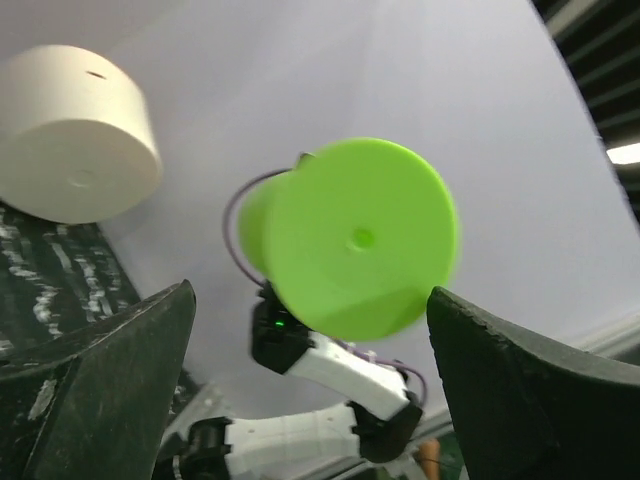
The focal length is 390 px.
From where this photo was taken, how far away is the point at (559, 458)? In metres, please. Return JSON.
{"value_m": 0.068}
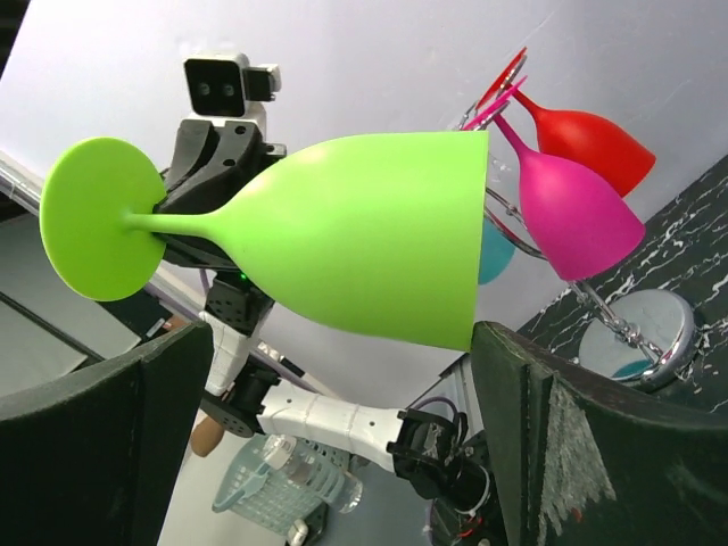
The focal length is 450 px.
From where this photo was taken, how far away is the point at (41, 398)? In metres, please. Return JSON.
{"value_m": 0.078}
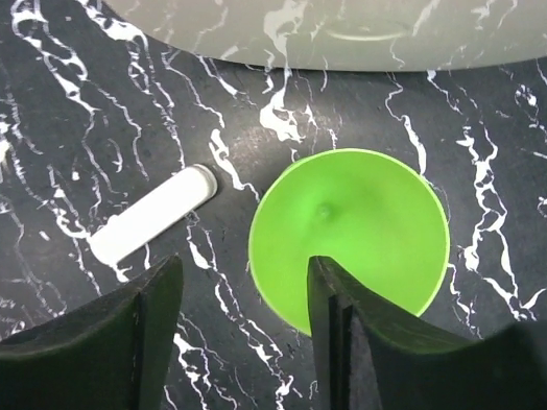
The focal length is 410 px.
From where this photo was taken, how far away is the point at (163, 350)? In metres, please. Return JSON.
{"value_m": 0.122}
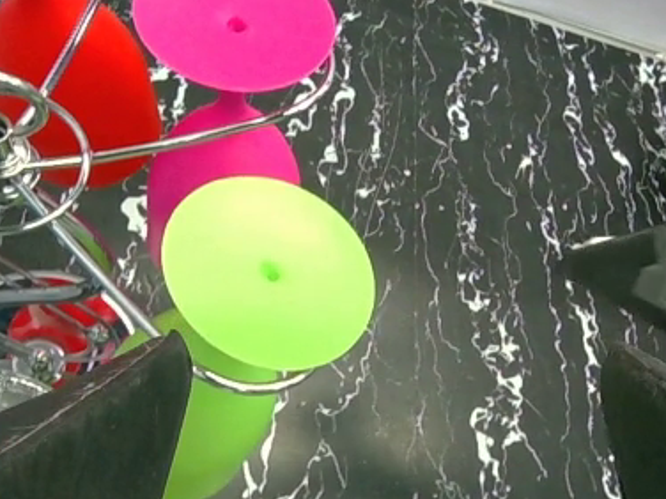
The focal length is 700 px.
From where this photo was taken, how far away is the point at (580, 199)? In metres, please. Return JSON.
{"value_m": 0.753}
